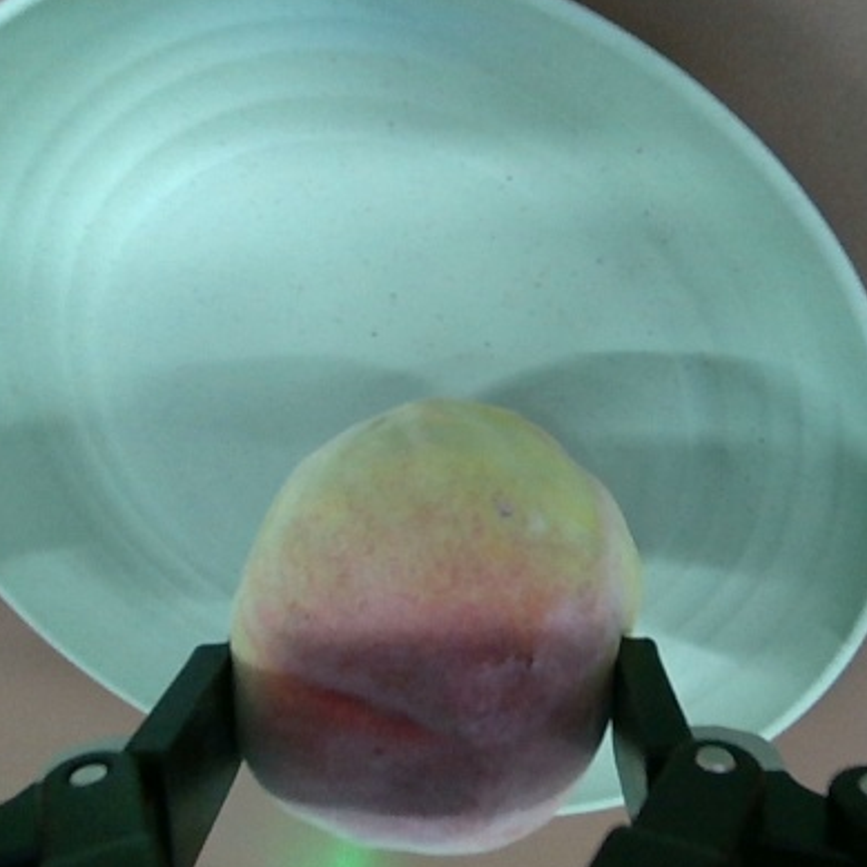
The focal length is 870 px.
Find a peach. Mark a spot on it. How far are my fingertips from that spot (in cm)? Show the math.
Where the fingertips would meet: at (428, 714), depth ~ 16.4 cm
Peach: at (435, 620), depth ~ 12.8 cm
Ahead = object depth - fingertip depth = 12.8 - 16.4 = -3.6 cm
Right of the fingertips ~ 0.4 cm
Down from the fingertips ~ -2.7 cm
Total distance = sqrt(ahead**2 + right**2 + down**2) = sqrt((-3.6)**2 + 0.4**2 + (-2.7)**2) = 4.5 cm
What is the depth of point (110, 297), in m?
0.20
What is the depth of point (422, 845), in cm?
13.6
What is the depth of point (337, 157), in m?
0.17
